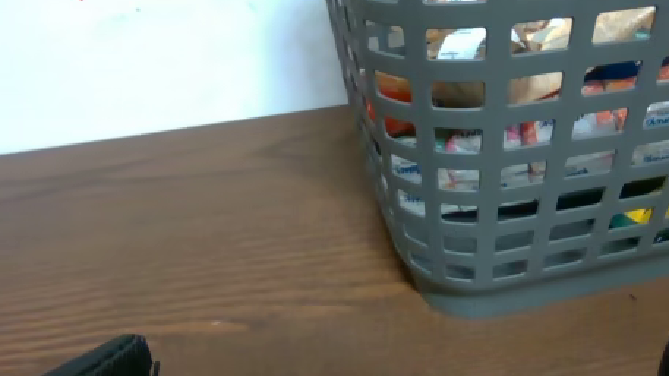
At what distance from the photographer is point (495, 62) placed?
0.604 feet

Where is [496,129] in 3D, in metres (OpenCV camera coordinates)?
(0.072, -0.026, 0.203)

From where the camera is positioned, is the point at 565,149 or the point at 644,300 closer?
the point at 565,149

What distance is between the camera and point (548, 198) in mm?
232

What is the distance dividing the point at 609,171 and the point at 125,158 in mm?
512

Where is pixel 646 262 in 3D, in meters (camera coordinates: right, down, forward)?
(0.207, 0.050, 0.295)

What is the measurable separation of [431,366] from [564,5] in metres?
0.21

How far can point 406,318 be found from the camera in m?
0.31

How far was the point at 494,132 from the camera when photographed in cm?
20.5

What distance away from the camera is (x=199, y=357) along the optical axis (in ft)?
1.02

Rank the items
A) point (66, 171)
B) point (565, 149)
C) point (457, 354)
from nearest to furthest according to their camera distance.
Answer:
point (565, 149) < point (457, 354) < point (66, 171)

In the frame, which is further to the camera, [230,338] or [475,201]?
[230,338]

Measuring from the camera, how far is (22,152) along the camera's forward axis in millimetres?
622

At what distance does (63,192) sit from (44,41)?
0.587 ft

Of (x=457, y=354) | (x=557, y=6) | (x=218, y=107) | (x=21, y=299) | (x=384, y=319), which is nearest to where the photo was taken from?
(x=557, y=6)

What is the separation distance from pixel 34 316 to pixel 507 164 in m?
0.35

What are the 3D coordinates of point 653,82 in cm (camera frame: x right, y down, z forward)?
(14.1, -4.7, 19.8)

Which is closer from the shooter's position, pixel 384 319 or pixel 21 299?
pixel 384 319

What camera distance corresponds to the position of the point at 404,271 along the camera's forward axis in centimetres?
35.2

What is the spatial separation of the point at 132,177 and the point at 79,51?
0.17 m

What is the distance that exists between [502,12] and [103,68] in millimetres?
533

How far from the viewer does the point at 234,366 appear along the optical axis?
0.30 m

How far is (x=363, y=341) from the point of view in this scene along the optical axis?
0.30 meters
